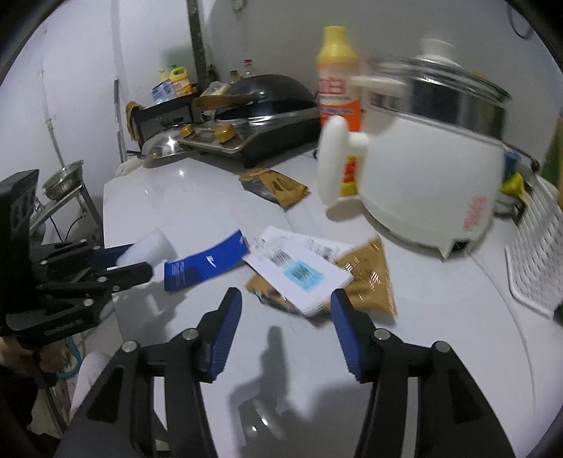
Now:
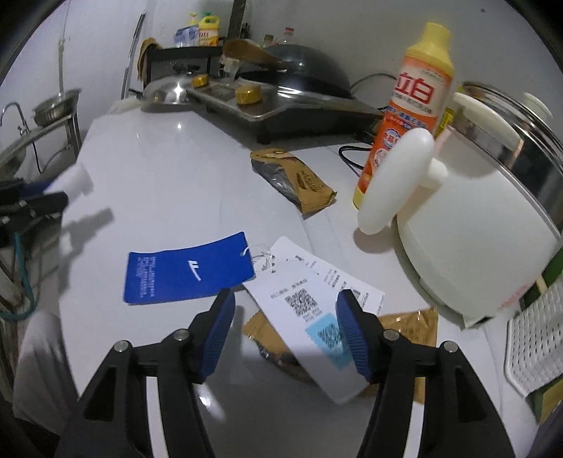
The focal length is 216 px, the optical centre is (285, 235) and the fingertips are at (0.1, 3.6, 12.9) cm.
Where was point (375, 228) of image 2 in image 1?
[330, 200]
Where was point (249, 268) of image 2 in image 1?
[246, 250]
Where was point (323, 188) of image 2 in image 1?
[296, 186]
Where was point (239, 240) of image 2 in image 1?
[237, 235]
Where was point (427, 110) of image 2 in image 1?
[346, 98]
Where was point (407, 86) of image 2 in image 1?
[324, 87]
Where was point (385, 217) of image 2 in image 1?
[332, 192]
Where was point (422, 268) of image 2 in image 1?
[386, 221]
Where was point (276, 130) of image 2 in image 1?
[256, 154]
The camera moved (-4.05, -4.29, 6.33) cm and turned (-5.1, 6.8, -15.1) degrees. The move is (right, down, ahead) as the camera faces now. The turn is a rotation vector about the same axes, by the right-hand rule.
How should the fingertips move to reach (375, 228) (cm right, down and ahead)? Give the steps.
Same point in image 1: (330, 200)
Lens distortion: small
Without the rotation = (330, 200) rotated by (5.1, -6.8, 15.1) degrees = (315, 191)
Disparity in x = 315 - 375 = -60 px
Pixels from centre = 315 - 285 = 30 px
Depth = (focal length × move right - pixels from centre × move ahead) / disparity = (216 × (-4.05) - 30 × 6.33) / (-60) = (-874.8 - 189.9) / (-60) = -1064.7 / (-60) = 17.7 cm
Right of the camera ≈ 7.8 cm
Down from the camera ≈ -0.7 cm
Offset = (right, down, depth) - fingertips = (7.8, -0.7, 17.7) - (0.1, 3.6, 12.9) = (7.7, -4.3, 4.8) cm
Between the fingers? no
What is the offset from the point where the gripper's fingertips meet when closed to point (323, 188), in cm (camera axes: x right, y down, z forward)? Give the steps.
Same point in image 1: (296, 186)
Lens distortion: small
Without the rotation = (296, 186) rotated by (5.1, -6.8, 15.1) degrees = (286, 167)
Disparity in x = 286 - 323 = -37 px
Pixels from centre = 286 - 285 = 1 px
Depth = (focal length × move right - pixels from centre × move ahead) / disparity = (216 × (-4.05) - 1 × 6.33) / (-37) = (-874.8 - 6.33) / (-37) = -881.13 / (-37) = 23.8 cm
Right of the camera ≈ 4.3 cm
Down from the camera ≈ -5.4 cm
Offset = (right, down, depth) - fingertips = (4.3, -5.4, 23.8) - (0.1, 3.6, 12.9) = (4.2, -9.0, 10.9) cm
Between the fingers? no
